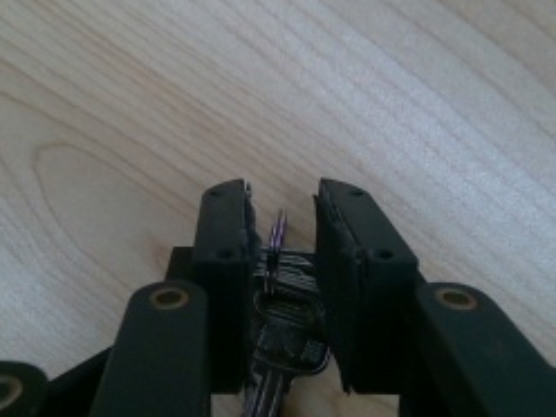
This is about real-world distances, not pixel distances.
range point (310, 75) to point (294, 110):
10 millimeters
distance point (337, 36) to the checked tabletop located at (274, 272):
checked tabletop not found
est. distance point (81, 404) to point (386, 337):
46 millimeters
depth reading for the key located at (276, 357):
103 millimeters
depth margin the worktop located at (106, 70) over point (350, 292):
46 millimeters
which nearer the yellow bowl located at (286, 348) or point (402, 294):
no yellow bowl visible
